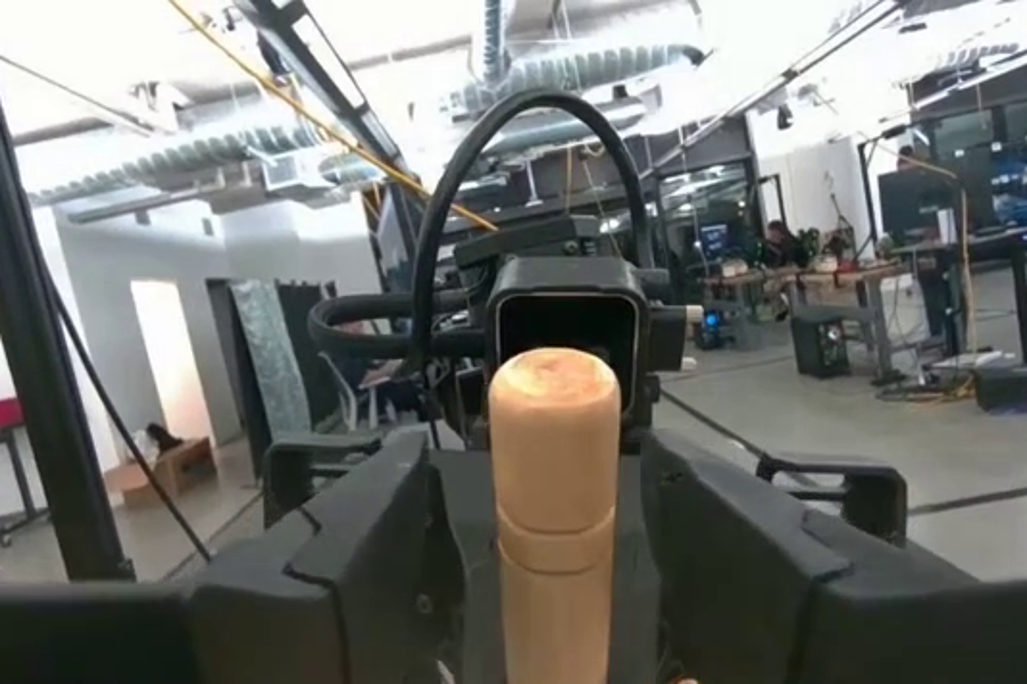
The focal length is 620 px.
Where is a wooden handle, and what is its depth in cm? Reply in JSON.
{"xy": [552, 410], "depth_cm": 7.8}
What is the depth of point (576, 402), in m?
0.077
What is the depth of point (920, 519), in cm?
262.7
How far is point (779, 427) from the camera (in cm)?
412.5
